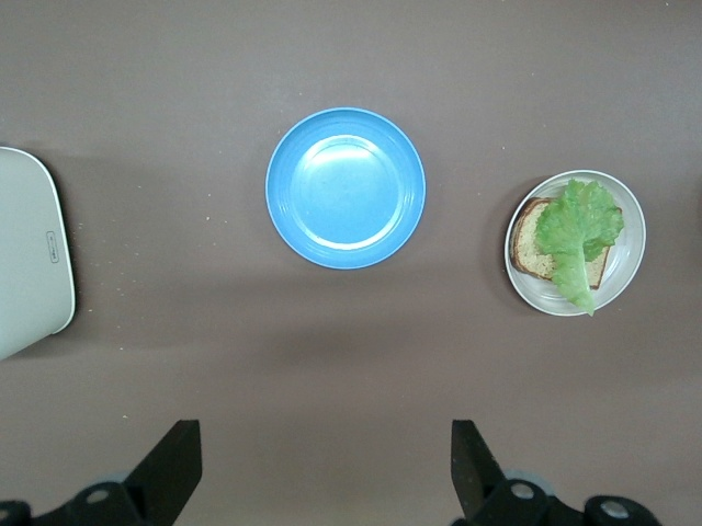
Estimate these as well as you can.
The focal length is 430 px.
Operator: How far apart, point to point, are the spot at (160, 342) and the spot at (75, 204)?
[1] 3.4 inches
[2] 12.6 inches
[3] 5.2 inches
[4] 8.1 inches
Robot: [4]
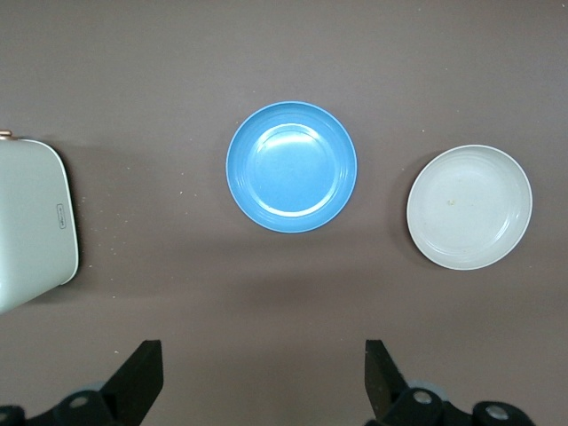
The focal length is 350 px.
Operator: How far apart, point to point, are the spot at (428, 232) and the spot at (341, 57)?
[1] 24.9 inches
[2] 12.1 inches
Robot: [2]
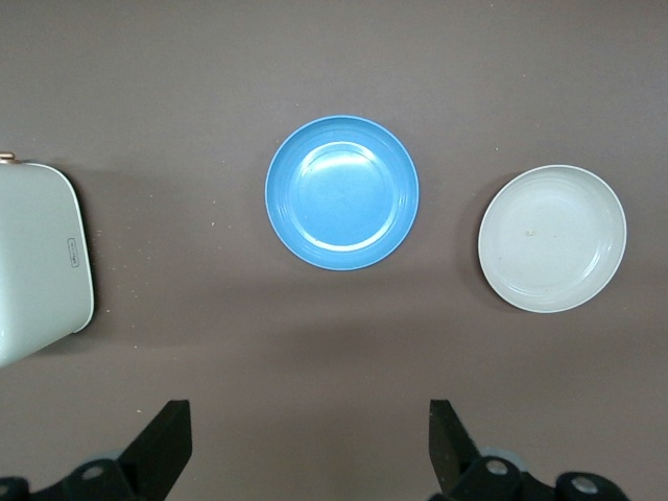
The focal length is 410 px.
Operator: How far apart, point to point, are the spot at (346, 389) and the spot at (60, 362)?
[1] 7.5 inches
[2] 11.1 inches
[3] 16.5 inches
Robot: [3]
